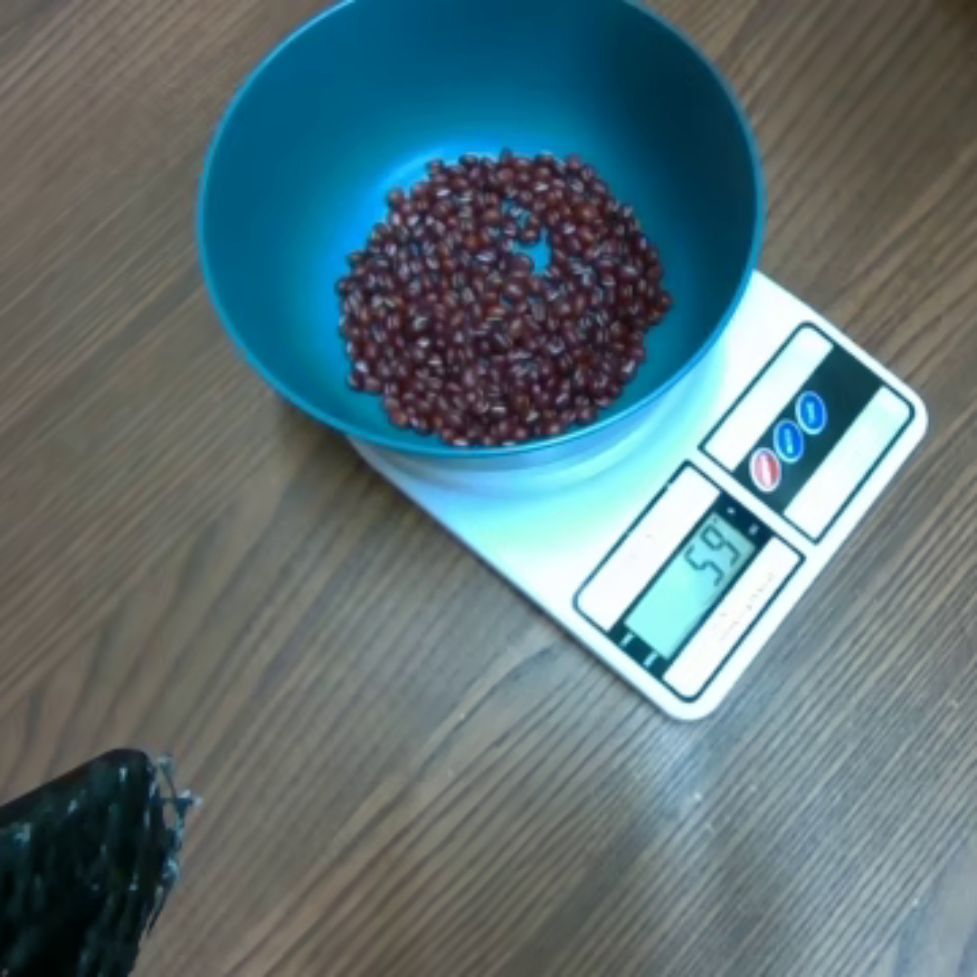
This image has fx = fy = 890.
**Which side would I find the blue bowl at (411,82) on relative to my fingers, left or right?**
Left, that's it.

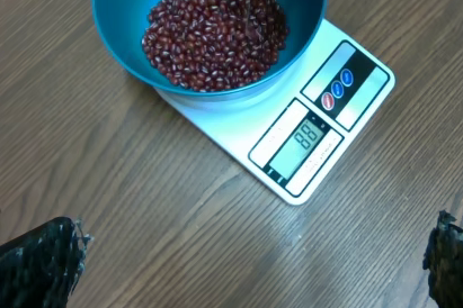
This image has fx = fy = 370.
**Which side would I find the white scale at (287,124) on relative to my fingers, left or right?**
Right, that's it.

